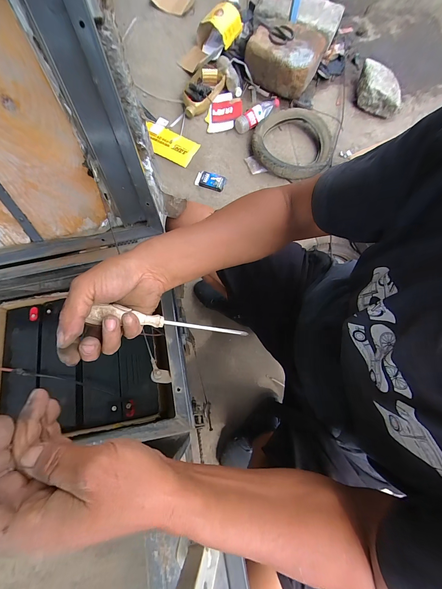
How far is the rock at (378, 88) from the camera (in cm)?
108.5
